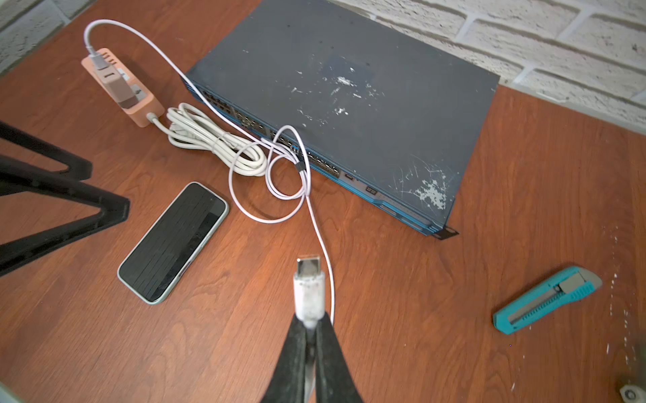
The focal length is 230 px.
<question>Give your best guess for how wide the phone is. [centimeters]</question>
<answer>About 7.6 cm</answer>
